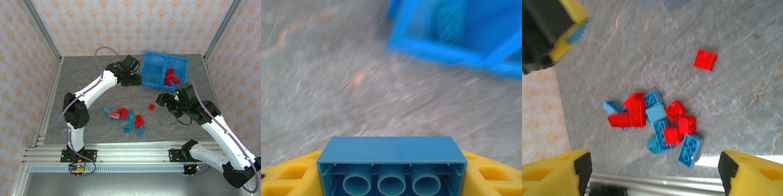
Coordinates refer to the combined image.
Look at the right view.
Question: How far off is the bright bar at x=657, y=182 from the hand's fingertips?
a. 0.191 m
b. 0.355 m
Answer: b

